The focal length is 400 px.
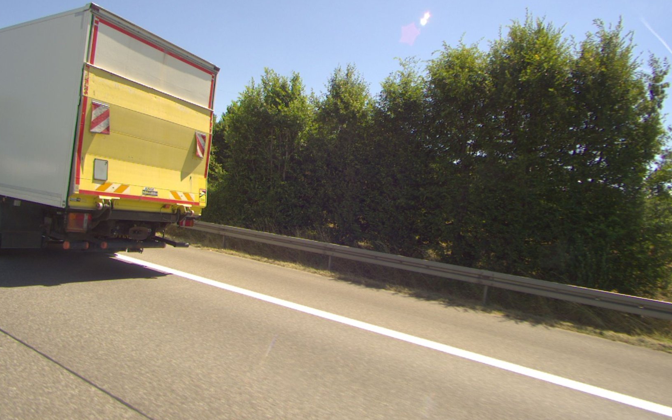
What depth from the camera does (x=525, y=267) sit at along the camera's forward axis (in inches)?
411

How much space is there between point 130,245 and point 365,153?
827 centimetres

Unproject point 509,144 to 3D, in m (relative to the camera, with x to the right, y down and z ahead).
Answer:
(4.73, -1.72, 11.20)

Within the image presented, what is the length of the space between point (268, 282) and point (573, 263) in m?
7.34

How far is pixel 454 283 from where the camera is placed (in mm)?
10897

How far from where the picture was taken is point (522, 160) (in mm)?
9930

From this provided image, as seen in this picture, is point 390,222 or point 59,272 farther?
point 390,222

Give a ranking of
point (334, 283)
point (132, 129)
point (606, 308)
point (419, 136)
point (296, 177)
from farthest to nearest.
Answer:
1. point (296, 177)
2. point (419, 136)
3. point (334, 283)
4. point (606, 308)
5. point (132, 129)

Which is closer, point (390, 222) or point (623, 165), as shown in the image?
point (623, 165)

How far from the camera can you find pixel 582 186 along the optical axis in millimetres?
10427

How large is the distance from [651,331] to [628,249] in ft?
6.05

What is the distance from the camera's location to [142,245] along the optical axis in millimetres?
6019

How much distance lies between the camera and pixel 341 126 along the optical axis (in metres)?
14.3

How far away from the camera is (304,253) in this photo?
13.5 meters

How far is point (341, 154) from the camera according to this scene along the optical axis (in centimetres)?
1391

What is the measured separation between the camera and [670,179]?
10193mm

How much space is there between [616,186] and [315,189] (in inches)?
367

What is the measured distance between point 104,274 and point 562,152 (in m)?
11.3

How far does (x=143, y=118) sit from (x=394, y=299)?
223 inches

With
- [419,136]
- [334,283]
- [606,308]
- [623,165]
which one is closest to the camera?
[606,308]

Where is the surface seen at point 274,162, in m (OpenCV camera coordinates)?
(-2.44, -1.80, 15.87)

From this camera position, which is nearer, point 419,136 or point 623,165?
point 623,165

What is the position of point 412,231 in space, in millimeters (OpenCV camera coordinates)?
(2401, 647, 12859)
